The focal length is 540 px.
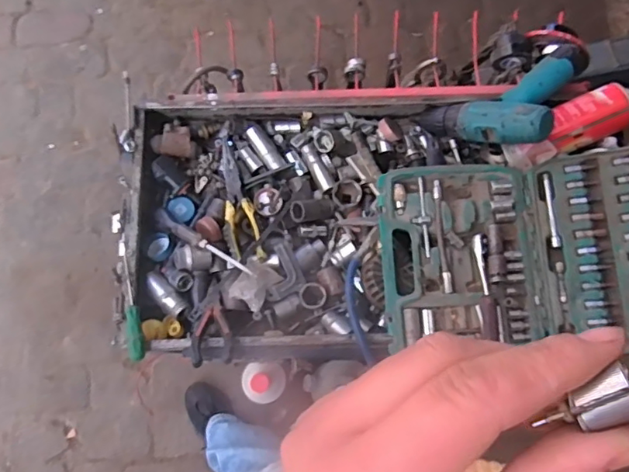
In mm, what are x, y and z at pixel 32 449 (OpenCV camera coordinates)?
(-701, 532, 1347)

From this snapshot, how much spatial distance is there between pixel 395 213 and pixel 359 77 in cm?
24.1

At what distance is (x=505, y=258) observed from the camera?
0.682m

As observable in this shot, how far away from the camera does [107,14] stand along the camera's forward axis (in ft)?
5.396

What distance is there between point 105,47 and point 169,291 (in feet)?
3.782

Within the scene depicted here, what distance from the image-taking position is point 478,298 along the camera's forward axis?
0.673 metres

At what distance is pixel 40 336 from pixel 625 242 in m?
1.354

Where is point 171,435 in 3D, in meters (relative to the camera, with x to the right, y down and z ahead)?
(-0.359, 0.502, 1.360)

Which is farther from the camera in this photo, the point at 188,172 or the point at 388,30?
the point at 388,30

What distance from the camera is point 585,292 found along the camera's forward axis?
66.0cm

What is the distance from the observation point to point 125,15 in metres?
1.641

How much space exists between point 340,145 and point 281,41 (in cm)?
90.7

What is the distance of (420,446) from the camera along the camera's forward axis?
0.433ft

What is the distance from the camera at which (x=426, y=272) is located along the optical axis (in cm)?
68.4

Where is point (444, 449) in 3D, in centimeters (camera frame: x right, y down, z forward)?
(3.1, 5.2, 13.1)

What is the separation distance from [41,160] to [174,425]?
0.821 metres

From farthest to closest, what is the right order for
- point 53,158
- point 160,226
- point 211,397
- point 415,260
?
point 53,158 → point 211,397 → point 160,226 → point 415,260

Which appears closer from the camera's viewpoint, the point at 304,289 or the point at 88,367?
the point at 304,289

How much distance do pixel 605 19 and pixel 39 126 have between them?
1.662 m

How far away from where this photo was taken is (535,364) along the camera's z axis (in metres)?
0.140

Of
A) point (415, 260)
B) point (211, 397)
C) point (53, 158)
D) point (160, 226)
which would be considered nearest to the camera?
point (415, 260)

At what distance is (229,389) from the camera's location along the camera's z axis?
1.383m

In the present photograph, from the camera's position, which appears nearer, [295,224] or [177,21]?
[295,224]
